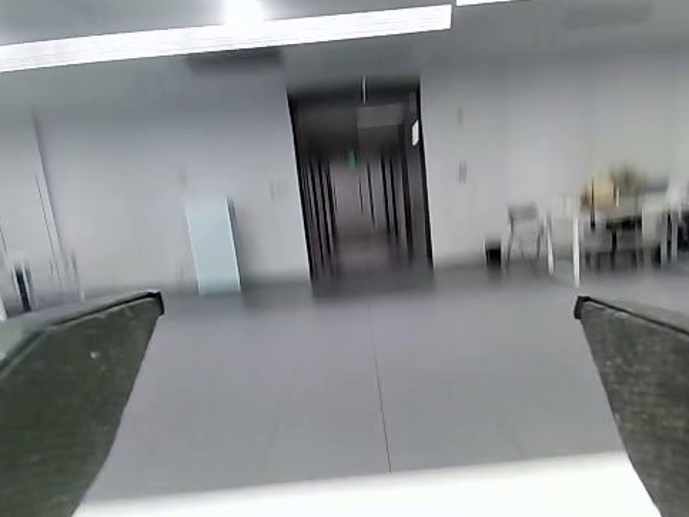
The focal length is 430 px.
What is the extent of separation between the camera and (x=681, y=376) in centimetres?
6.2

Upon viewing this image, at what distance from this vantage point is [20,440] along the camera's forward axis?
60mm

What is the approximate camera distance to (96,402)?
77 millimetres

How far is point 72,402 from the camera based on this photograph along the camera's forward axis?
0.231ft

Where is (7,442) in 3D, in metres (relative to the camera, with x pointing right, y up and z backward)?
(-0.043, -0.024, -0.058)

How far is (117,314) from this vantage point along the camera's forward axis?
0.084 meters

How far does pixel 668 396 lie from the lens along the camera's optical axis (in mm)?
65

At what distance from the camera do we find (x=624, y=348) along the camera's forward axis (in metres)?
0.076

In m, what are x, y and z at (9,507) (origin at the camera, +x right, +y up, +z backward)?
(-0.043, -0.032, -0.057)

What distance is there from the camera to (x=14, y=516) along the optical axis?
58 mm

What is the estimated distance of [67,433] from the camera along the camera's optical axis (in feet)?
0.228
